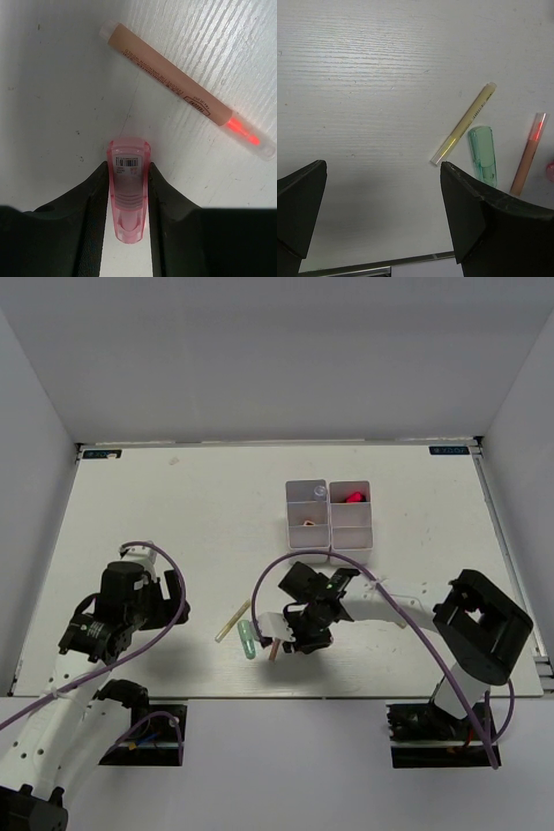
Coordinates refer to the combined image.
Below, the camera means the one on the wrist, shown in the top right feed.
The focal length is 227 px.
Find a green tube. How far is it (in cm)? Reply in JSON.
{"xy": [483, 155], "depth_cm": 27.3}
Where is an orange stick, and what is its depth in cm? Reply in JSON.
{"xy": [528, 154], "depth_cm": 29.3}
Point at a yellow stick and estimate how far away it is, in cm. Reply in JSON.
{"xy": [464, 123], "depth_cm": 26.5}
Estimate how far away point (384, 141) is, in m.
0.25
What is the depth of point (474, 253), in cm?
8.7
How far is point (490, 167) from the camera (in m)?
0.28
